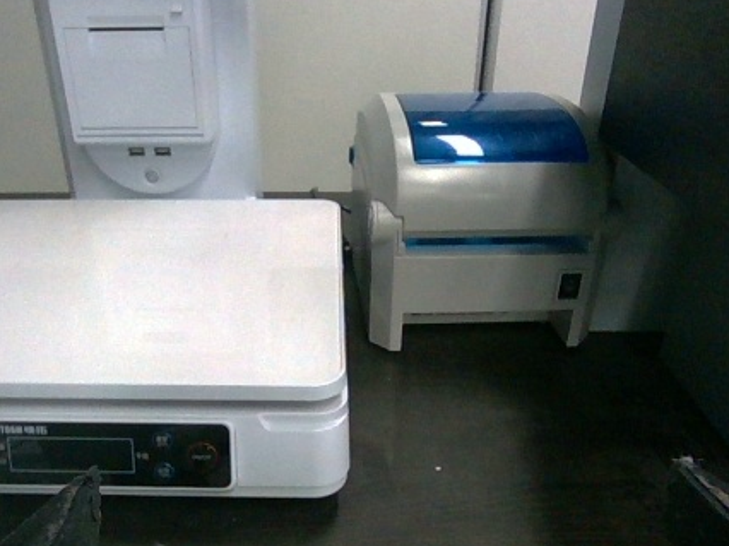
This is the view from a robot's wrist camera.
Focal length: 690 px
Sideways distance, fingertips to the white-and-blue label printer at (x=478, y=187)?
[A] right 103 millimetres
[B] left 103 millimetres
[A] right 103 millimetres
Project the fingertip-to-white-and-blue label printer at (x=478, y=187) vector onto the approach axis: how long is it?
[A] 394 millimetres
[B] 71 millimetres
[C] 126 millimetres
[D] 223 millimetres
[A] 394 millimetres
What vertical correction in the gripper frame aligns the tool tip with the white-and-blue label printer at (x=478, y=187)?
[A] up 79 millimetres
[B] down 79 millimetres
[B] down 79 millimetres
